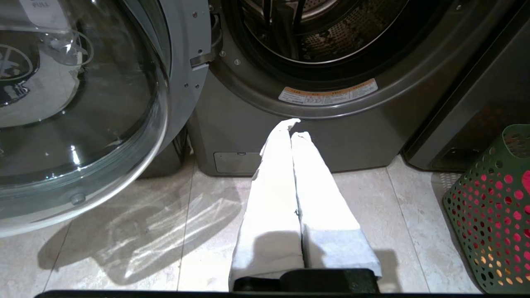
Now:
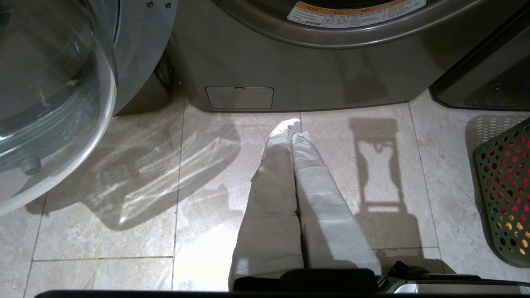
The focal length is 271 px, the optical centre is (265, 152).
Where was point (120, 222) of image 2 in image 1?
[125, 276]
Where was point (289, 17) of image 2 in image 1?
[279, 98]
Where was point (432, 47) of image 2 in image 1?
[391, 119]
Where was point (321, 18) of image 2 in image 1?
[303, 98]
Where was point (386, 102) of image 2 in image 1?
[366, 166]
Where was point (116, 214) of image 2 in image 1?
[123, 269]
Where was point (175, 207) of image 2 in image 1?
[179, 261]
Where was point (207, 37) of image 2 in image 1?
[219, 111]
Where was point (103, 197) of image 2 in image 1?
[112, 252]
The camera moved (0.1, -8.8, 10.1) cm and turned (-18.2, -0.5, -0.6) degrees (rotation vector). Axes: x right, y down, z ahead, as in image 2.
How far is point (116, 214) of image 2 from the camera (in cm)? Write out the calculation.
Same point in image 1: (123, 269)
Lens distortion: small
Corrected for the turn = (123, 269) rotated by (18.2, 0.5, 0.6) degrees = (136, 175)
Disparity in y = 175 - 214 = -39 px
Pixels from centre = 175 - 152 = 23 px
Depth = (focal length · move down - pixels from centre · move ahead) / disparity = (271 · (-8.8) - 23 · 10.1) / (-39) = (-2384.8 - 232.3) / (-39) = -2617.1 / (-39) = 67.1 cm
